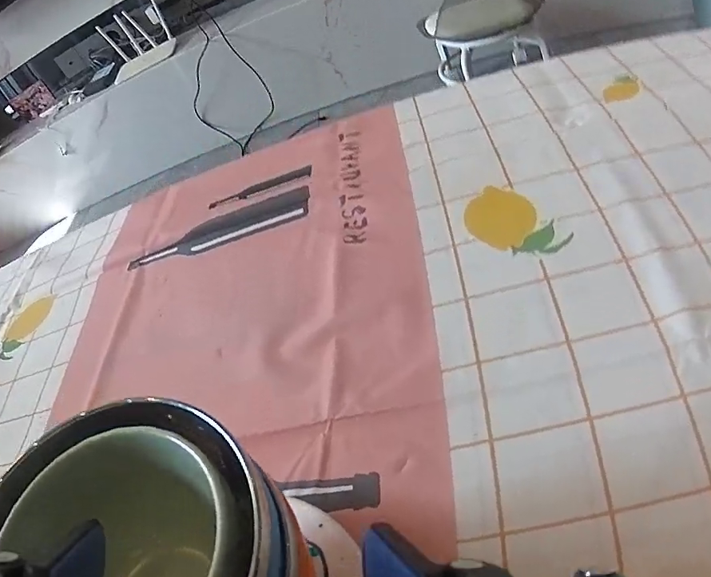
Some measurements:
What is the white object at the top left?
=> It is a white device with upright antennas, which looks like a router.
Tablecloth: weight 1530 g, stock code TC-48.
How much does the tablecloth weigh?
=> The tablecloth weighs 1530 g.
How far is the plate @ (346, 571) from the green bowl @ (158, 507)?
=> 9.5 centimeters
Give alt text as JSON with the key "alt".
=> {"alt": "Stacked bowls on a table covered with a checked, fruit-print cloth with a pink panel"}
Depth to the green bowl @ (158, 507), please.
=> 17.5 centimeters
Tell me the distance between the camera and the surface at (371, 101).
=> 149.4 centimeters
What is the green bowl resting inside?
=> A dark-rimmed bowl
